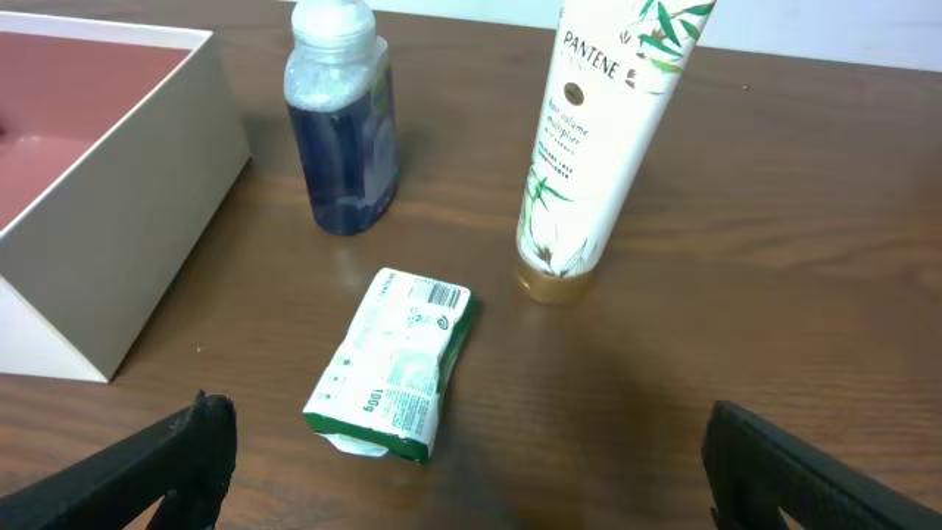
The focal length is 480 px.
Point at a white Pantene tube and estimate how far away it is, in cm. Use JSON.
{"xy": [626, 39], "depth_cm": 16.5}
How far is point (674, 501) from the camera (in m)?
0.208
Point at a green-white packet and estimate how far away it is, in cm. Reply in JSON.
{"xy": [374, 404], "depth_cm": 19.7}
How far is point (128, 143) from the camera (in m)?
0.226
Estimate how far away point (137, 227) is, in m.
0.238
